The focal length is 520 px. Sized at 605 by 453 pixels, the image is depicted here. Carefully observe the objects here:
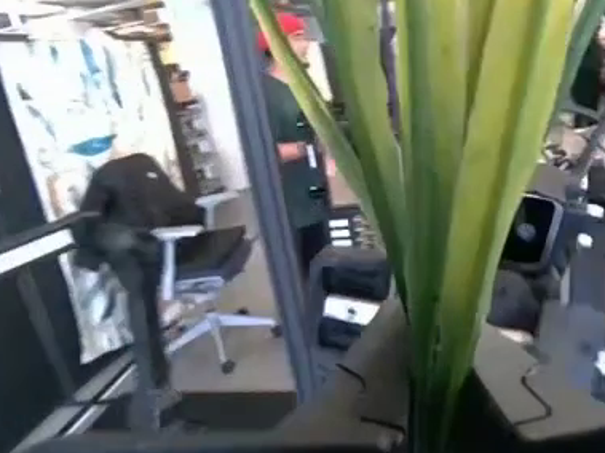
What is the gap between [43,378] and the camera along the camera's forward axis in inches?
105.42

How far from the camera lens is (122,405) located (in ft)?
8.92

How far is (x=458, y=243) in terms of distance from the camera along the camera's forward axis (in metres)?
0.07

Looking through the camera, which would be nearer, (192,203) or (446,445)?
(446,445)

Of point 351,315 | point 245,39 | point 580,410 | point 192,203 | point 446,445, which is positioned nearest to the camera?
point 580,410

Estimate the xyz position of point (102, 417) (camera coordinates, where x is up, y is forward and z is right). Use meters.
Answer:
(-0.953, 2.658, -0.985)

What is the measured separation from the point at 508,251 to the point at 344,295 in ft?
0.28

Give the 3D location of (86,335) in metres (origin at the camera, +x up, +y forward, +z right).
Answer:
(-0.605, 2.962, -1.174)

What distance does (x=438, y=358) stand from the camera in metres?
0.08

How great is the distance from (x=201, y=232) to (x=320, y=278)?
2.81 meters

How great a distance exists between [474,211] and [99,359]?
3.30 metres

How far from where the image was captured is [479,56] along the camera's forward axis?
0.220ft

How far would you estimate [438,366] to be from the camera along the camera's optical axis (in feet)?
0.25

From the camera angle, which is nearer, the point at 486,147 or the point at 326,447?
the point at 326,447

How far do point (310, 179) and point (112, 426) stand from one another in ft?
5.04

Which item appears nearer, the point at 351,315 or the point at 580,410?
the point at 580,410

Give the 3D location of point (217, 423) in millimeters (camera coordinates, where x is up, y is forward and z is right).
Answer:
(-903, 2388, -380)

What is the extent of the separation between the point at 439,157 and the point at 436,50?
14 millimetres

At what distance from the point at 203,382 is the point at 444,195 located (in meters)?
2.85

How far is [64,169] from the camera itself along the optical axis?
285.1cm

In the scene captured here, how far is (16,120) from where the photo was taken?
261.1 centimetres

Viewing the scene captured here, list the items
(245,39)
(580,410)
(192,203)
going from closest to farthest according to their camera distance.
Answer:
(580,410) → (245,39) → (192,203)

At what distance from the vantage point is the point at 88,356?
2971 millimetres
